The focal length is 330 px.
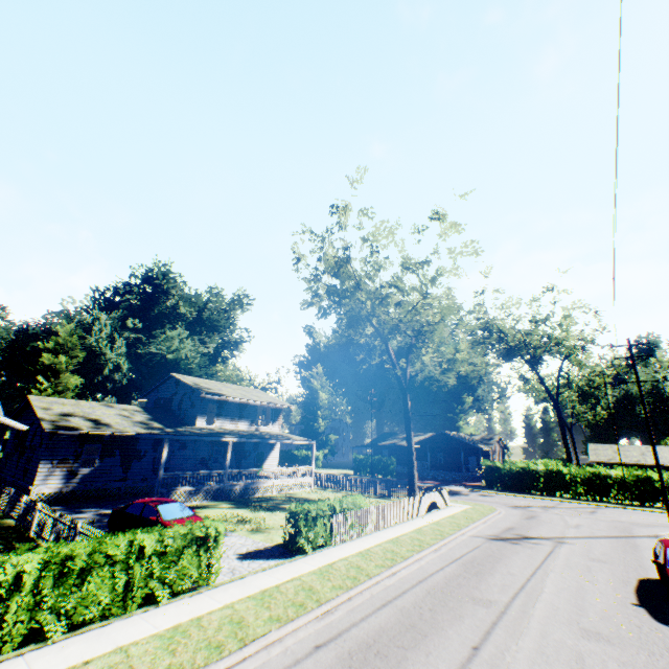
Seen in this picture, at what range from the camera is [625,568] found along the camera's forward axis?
45.0ft

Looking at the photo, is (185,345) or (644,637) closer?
(644,637)

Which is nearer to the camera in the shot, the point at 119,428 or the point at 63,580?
the point at 63,580

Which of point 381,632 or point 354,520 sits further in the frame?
point 354,520

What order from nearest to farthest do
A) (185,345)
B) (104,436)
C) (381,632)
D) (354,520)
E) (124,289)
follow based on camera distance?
(381,632), (354,520), (104,436), (185,345), (124,289)

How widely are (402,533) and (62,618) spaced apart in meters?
14.2

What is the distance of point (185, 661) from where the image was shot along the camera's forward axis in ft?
22.1

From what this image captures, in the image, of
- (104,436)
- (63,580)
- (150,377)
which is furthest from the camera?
(150,377)

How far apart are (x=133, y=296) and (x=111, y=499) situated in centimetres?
3685

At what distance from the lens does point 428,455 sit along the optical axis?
5056 cm

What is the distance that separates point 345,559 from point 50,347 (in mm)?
37932

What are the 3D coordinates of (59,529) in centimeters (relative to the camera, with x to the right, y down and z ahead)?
(-1076, 762, 1307)

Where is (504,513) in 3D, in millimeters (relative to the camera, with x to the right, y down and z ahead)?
(12283, 12963, 24188)

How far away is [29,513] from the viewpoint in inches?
609

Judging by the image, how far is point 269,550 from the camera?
14.0 meters

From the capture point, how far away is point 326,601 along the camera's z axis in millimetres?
9492

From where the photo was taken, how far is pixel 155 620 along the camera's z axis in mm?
8164

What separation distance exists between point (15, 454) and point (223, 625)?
87.4 feet

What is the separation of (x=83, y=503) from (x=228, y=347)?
3048 centimetres

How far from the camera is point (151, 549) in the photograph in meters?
8.98

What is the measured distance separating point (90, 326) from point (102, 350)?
3.46 meters

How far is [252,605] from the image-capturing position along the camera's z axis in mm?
9070

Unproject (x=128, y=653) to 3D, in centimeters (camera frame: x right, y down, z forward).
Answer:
(-424, 656, 687)
